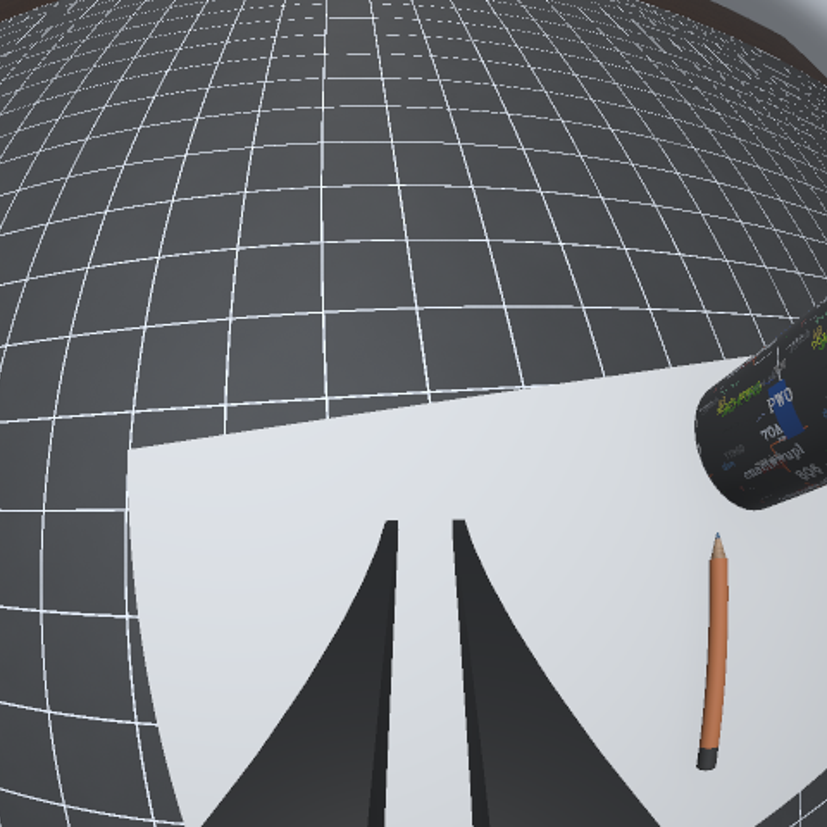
> What three-part shift, in the hand's frame, reaches the can? [centimeters]
15.1 cm right / 3.6 cm up / 1.3 cm forward
> I need to center on the pen. Shift left or right?
right
> In the wrist camera's image, what's the vertical gap between the pen and the gripper's pointing direction? [centimeters]
8.4 cm down
> The gripper needs to line up with the point at (574, 662); what side-to-side move does that take? [centimeters]
6.3 cm right
> The point at (574, 662): how far in front of the fingers, along the direction the hand points? [centimeters]
0.7 cm
